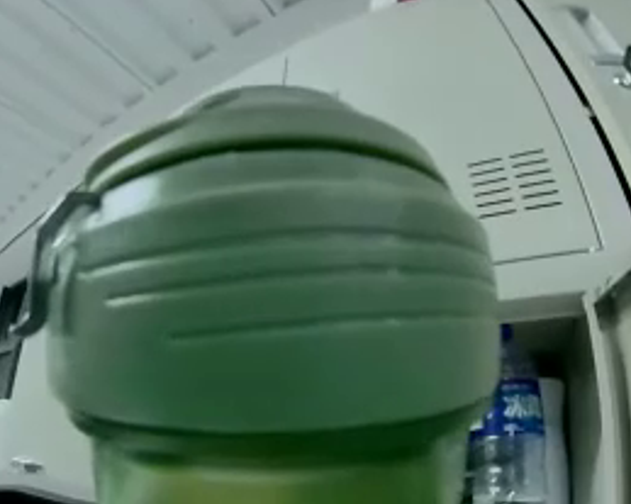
[request] What's the 3D distance the bottle at (269,463) to the point at (174,37)?
[reply] 196.9 cm
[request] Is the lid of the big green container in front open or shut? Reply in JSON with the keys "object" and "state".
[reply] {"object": "green container lid", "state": "shut"}
[request] If I'm looking through this camera, how far away is the bottle at (269,463)?
[reply] 4.1 cm
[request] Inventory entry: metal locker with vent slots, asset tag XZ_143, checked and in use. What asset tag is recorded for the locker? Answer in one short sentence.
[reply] The locker's asset tag is XZ_143.
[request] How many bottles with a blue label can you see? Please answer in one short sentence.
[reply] There is one bottle with a blue label.
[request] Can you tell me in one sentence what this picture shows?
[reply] A green-lidded drinking container fills the foreground, with pale metal lockers, a clear plastic bottle with a blue label in an open compartment, and a ribbed white ceiling behind it.
[request] How do the point at (278,164) and the point at (174,37) compare, which is closer to the camera?
[reply] The point at (278,164)
[request] What's the camera's distance to the point at (261,66)?
[reply] 59.7 cm
